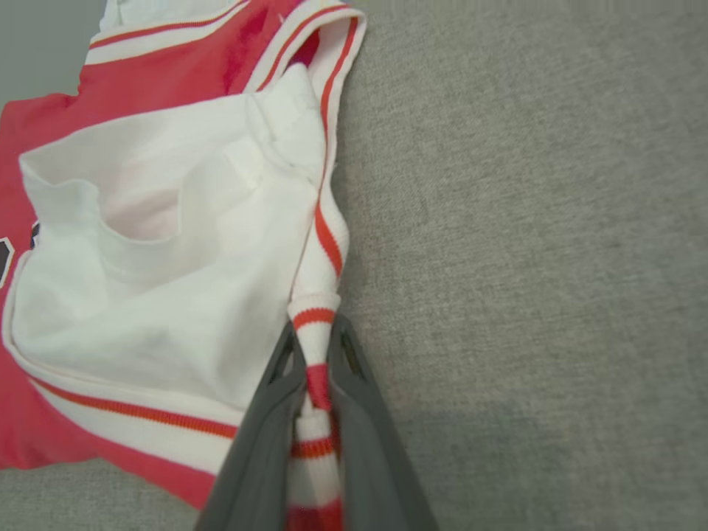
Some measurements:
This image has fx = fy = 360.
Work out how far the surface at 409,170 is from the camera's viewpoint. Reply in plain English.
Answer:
12.8 cm or so.
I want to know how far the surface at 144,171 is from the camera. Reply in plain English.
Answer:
13.2 cm, roughly.
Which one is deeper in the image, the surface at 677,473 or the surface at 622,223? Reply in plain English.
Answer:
The surface at 622,223 is the farther one.
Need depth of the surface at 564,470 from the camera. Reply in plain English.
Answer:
Close to 8.4 cm.
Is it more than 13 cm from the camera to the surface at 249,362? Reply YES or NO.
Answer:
NO
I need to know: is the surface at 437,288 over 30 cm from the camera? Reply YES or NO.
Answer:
NO
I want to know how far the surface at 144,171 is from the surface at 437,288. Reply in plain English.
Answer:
About 11.4 cm, straight-line.
